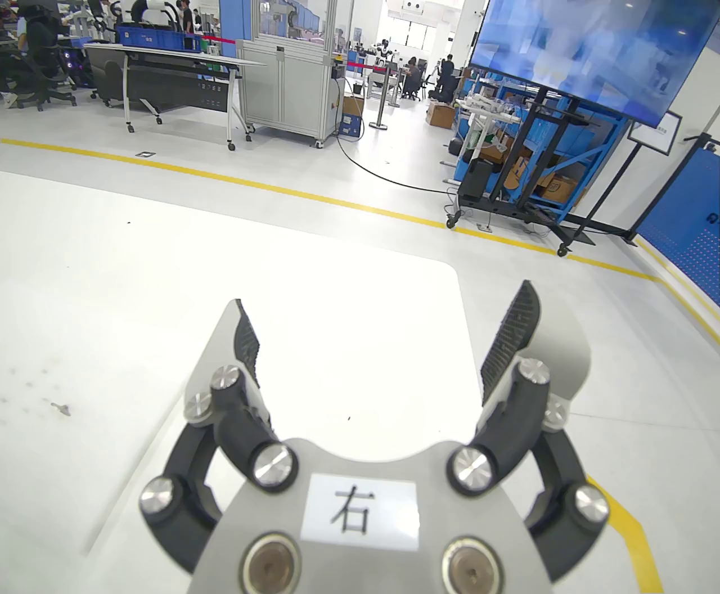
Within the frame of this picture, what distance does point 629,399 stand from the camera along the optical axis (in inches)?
48.21

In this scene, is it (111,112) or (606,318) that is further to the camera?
(111,112)

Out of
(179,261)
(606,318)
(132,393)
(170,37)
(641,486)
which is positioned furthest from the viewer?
(170,37)

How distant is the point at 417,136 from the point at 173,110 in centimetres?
345.9

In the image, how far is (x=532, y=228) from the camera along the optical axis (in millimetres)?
2464

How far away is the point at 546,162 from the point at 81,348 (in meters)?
2.807

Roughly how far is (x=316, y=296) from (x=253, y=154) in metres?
2.830

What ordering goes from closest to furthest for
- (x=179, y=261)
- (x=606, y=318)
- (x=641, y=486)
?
(x=179, y=261) < (x=641, y=486) < (x=606, y=318)

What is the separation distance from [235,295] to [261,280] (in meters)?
0.043

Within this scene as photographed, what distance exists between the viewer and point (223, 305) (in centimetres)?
33.9

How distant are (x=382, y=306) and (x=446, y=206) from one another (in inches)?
93.38

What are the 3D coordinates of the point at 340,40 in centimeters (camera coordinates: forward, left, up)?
(291.5, 25.8, 268.5)

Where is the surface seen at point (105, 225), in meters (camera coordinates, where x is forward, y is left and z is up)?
(0.404, 0.413, 0.088)

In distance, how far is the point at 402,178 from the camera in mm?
2855

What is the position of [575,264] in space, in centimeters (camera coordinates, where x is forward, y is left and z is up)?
(211.2, -169.6, 12.9)

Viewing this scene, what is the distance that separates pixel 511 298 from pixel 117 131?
3.997m

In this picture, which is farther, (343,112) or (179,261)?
(343,112)

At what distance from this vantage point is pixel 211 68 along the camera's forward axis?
2417mm

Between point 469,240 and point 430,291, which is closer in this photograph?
point 430,291

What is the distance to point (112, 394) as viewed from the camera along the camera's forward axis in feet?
0.787

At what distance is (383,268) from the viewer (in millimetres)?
452

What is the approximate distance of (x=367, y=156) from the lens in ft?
10.392

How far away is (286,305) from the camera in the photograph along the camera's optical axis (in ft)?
1.178
